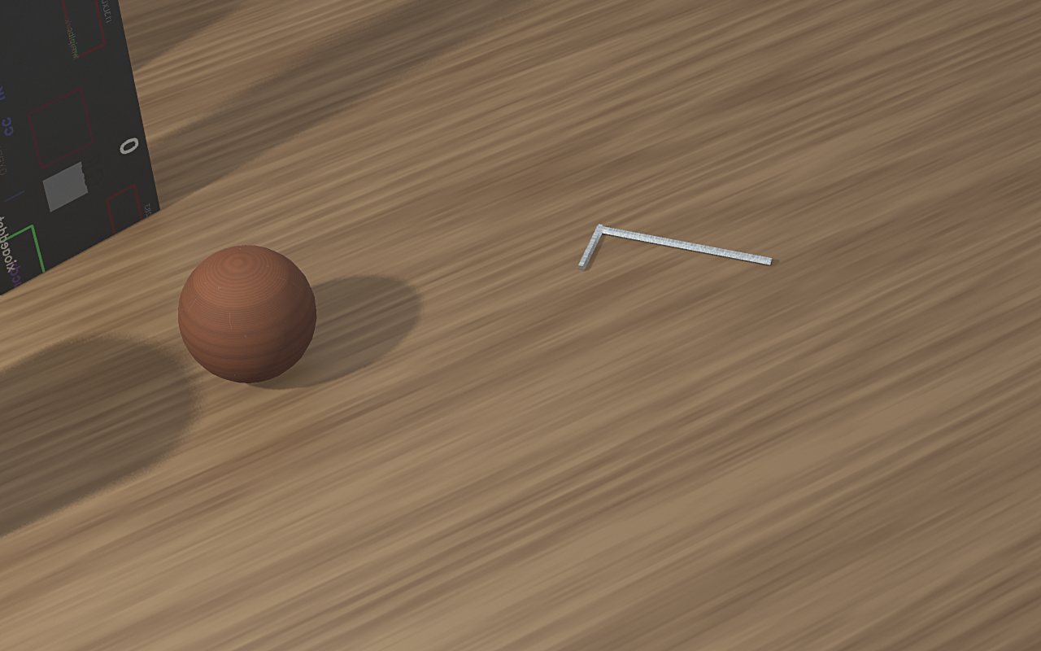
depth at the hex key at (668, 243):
0.913 meters
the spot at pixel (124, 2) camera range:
1.076 meters
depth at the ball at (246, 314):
0.821 meters
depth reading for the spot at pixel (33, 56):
0.854 meters
